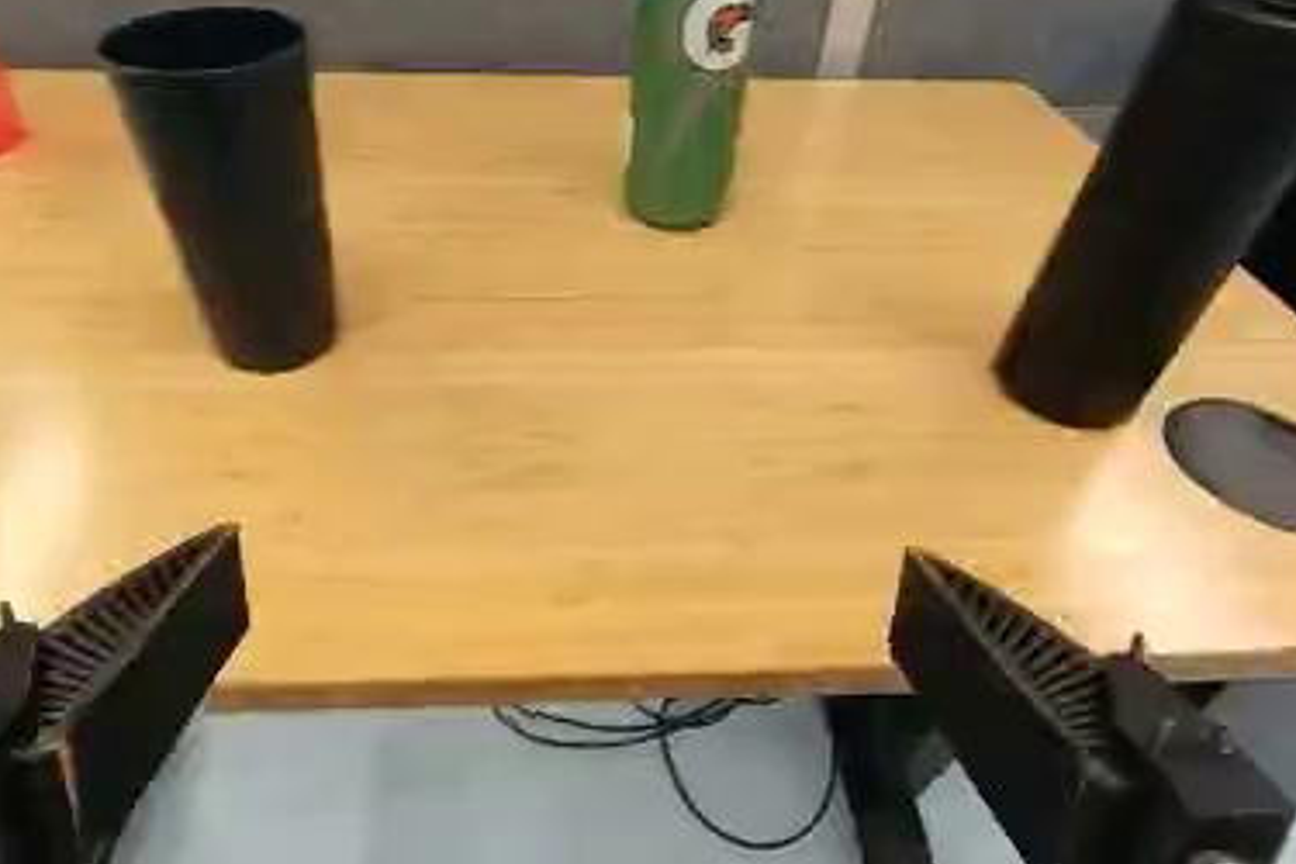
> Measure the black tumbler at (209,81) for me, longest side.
Estimated 178 millimetres.
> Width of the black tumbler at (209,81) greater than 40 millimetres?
Yes.
